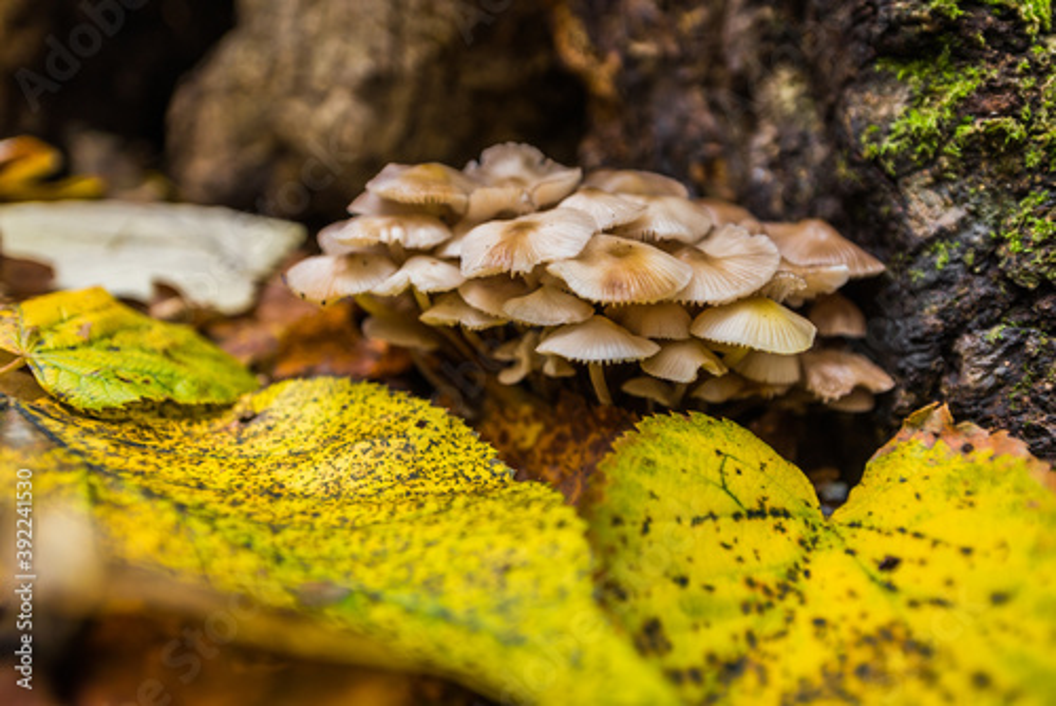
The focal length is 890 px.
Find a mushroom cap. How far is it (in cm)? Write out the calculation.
Location: (621, 271)
Edge pixels: (548, 267), (691, 275)
Size in pixels = √((691 − 548)² + (275 − 267)²) = 143 px
Actual size ≈ 2.1 cm
Depth = focal length × actual size / size in pixels = 890 × 2.1 / 143 = 13.1 cm
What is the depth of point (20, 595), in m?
0.101
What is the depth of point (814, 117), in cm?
17.4
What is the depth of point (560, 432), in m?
0.148
